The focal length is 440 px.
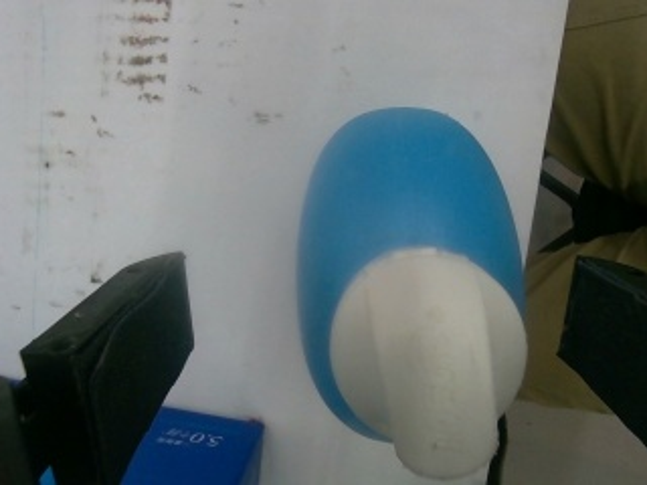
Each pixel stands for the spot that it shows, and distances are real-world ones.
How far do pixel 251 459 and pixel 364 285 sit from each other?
0.210 meters

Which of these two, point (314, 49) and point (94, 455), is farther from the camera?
point (314, 49)

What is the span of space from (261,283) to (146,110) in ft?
0.410

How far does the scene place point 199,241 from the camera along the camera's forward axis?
10.58 inches

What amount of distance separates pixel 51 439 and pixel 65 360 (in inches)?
0.52

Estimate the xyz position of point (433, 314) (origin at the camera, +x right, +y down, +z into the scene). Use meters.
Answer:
(0.017, 0.011, 0.068)

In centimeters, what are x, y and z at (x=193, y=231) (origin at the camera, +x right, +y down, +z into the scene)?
(-7.9, -0.7, 26.8)

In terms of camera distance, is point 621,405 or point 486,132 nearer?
point 621,405

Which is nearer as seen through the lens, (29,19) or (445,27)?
(445,27)

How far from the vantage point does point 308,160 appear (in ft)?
0.851

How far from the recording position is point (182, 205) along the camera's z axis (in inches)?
10.53

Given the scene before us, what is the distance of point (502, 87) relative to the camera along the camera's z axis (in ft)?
0.805

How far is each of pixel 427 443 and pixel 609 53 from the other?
39.7cm

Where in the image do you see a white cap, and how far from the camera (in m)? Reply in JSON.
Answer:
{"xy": [433, 354], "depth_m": 0.066}

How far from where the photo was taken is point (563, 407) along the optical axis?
39.2cm

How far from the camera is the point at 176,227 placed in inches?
10.59

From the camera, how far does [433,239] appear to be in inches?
3.09

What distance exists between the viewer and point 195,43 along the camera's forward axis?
25.8cm
